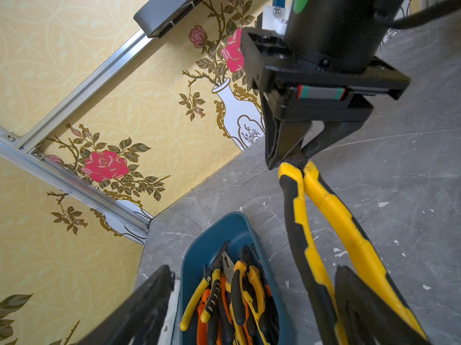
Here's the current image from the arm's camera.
From this vantage point, how far off is the yellow-and-black pliers at column 326, row 310 in centimeters? It's 8.6 cm away.
Find how much the yellow-and-black pliers at column 326, row 310 is above or below the end effector axis, per the wrist camera. Give it in centimeters. That's 0.5 cm down, gripper frame.
For alignment with the yellow-and-black pliers at column 326, row 310, is a rightward move of the end effector required? yes
